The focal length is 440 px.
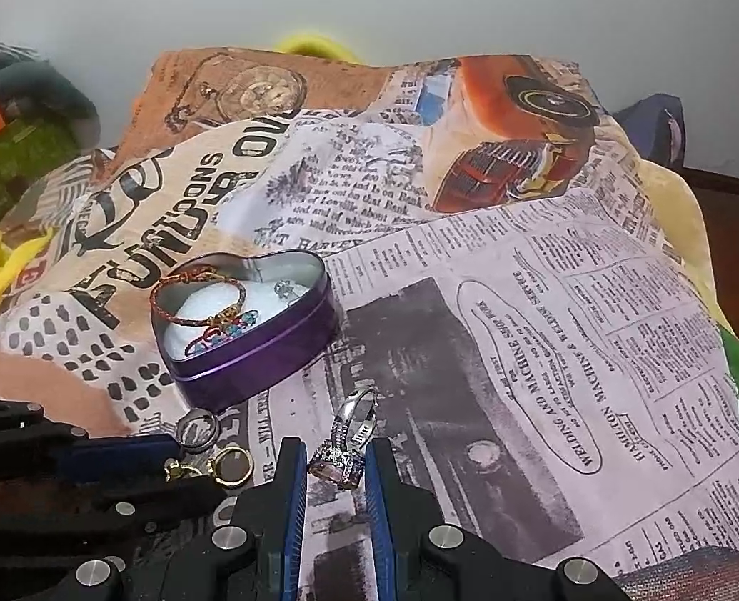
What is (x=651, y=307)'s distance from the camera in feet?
0.710

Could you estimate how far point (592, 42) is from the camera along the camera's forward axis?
1.111 metres

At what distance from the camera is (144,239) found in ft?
1.048

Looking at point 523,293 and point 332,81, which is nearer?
point 523,293

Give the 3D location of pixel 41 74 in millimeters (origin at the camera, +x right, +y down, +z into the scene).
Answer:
(-1151, -873, 1118)

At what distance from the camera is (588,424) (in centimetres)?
16.7

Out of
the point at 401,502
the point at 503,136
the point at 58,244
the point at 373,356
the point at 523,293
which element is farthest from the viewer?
the point at 503,136

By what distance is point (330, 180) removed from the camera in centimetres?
33.6

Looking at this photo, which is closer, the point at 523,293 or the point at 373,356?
the point at 373,356

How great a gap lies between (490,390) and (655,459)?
0.269 feet

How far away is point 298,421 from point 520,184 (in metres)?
0.271

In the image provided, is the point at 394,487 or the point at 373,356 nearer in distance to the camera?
the point at 394,487

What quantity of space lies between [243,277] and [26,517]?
0.186 metres

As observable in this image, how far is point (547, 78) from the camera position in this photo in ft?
1.957

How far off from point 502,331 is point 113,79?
171.9cm

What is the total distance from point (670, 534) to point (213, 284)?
26.8cm

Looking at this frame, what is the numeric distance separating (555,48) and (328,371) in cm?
141.7

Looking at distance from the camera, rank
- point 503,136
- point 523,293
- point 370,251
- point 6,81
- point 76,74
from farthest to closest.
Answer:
point 76,74, point 6,81, point 503,136, point 370,251, point 523,293

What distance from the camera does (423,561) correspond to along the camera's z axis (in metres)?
0.070

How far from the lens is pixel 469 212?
0.307 meters

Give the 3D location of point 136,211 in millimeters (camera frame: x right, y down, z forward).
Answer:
(-200, -82, 340)

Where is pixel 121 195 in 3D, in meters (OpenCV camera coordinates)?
(-0.233, -0.106, 0.364)

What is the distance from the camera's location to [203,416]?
0.635ft
